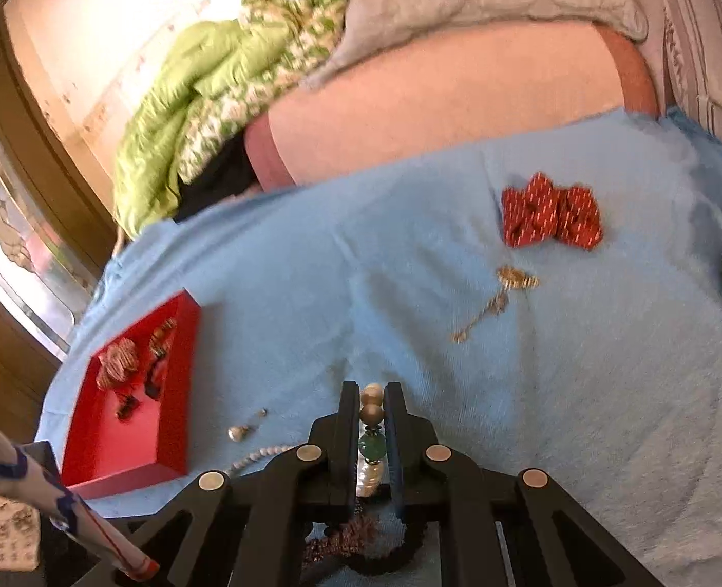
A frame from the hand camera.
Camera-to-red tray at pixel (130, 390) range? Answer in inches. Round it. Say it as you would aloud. twelve inches
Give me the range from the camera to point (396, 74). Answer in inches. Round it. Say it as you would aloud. seventeen inches
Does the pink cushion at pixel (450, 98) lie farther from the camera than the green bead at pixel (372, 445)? yes
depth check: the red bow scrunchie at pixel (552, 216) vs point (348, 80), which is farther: point (348, 80)
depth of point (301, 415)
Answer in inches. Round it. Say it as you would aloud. eight inches
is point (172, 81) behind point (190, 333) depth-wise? yes
